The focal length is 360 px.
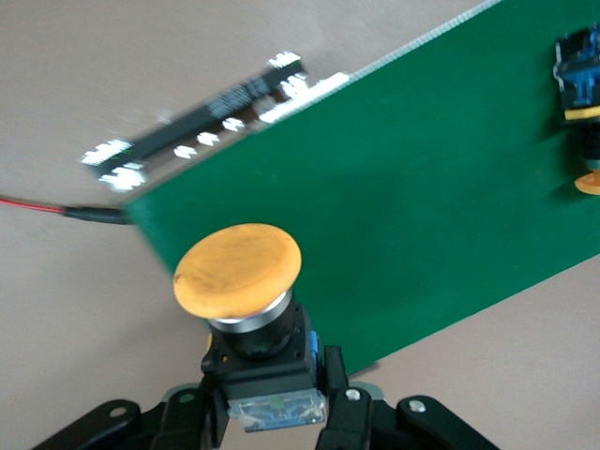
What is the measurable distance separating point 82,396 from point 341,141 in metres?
0.289

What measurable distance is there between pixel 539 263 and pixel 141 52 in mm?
266

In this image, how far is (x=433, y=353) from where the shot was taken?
0.984 feet

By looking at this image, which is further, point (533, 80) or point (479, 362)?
point (479, 362)

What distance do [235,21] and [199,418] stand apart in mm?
218

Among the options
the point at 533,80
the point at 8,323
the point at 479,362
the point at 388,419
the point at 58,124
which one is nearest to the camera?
the point at 388,419

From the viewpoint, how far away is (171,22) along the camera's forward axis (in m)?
0.220

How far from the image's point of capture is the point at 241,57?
22.8cm

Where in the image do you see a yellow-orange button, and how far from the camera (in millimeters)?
(237, 271), 103 millimeters

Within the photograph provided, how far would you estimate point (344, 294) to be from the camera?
203 mm

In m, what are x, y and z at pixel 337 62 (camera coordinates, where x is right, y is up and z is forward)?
(0.022, 0.107, 0.232)

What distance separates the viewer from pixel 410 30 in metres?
0.229

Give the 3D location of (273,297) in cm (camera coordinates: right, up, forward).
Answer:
(-0.8, -1.9, 10.2)

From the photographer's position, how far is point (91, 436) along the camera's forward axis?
9.7cm

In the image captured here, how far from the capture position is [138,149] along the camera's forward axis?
18.0cm

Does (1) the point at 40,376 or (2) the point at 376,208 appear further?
(1) the point at 40,376

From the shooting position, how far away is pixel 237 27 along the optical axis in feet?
0.731

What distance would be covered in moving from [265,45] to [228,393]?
0.657 feet
